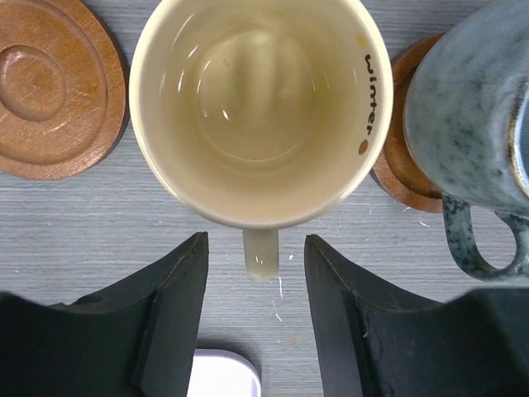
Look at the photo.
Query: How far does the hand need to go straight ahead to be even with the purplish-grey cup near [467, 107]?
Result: Approximately 25 millimetres.
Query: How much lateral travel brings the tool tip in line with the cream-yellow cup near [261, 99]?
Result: About 3 millimetres right, I think.
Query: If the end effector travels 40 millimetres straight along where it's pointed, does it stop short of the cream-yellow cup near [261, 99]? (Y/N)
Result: Y.
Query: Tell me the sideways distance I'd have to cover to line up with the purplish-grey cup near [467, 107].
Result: Just about 82 millimetres right.
